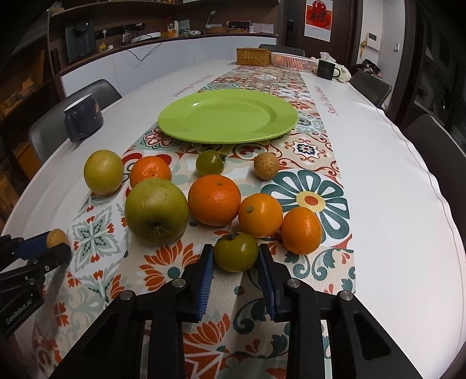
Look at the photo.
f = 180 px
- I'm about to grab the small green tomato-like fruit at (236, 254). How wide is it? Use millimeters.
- 28mm.
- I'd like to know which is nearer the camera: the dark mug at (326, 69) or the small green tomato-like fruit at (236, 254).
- The small green tomato-like fruit.
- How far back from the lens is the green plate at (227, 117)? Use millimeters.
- 263mm.
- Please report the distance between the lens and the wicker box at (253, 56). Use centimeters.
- 66.9cm.
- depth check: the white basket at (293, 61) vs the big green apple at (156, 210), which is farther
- The white basket.
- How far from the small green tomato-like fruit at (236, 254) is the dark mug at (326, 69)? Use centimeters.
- 92.7cm.
